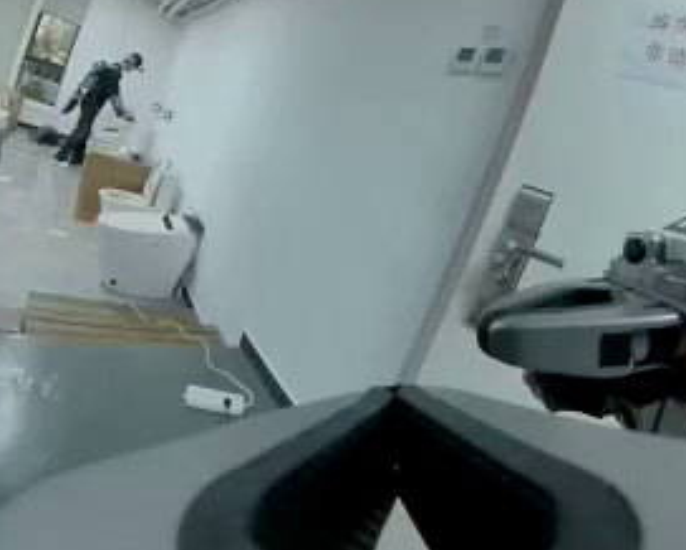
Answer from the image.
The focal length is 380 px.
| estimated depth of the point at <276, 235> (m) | 1.81 |
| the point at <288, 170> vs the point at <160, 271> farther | point at <160, 271> |
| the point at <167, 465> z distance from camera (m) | 0.07 |
